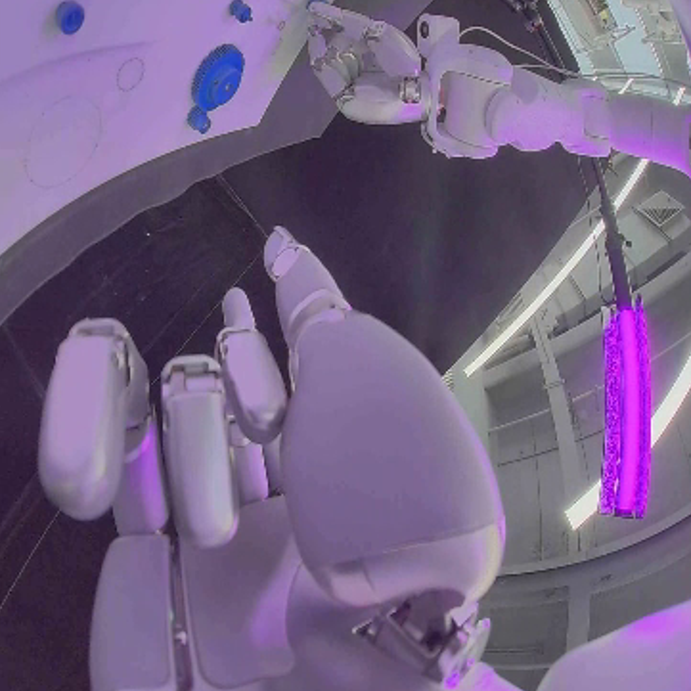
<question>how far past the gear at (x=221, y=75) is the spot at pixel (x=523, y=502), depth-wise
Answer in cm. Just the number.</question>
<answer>211.8</answer>
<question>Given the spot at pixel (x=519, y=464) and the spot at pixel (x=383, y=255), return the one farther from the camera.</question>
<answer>spot at pixel (x=519, y=464)</answer>
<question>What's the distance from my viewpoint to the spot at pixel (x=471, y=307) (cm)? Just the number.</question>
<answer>122.8</answer>
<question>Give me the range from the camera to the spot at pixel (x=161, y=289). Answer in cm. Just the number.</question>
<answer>67.8</answer>
